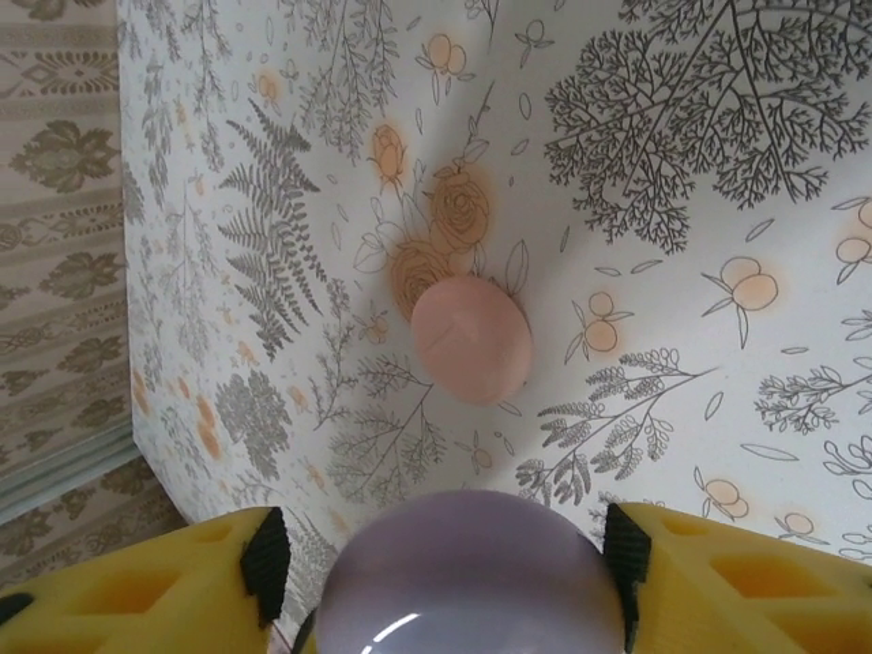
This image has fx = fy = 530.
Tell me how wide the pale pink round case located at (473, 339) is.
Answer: 0.049 meters
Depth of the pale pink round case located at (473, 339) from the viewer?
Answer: 0.183 meters
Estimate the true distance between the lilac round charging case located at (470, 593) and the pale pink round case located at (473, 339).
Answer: 0.114 meters
